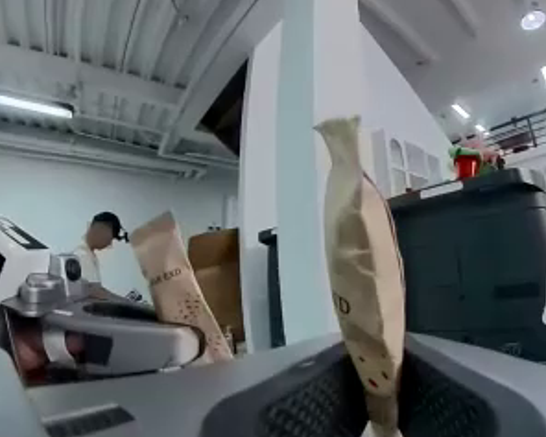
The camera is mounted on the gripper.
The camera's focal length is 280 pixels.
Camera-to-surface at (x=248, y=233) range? About 66.2 in
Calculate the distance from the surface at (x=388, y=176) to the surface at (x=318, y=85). About 57.1 in
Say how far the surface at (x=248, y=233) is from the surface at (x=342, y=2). About 49.9 in
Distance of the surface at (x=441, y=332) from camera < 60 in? Yes
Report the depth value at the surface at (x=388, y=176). About 79.0 in
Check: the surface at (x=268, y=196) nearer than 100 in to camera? Yes
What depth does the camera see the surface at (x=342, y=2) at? About 36.1 in
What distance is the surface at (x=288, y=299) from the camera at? About 31.8 in
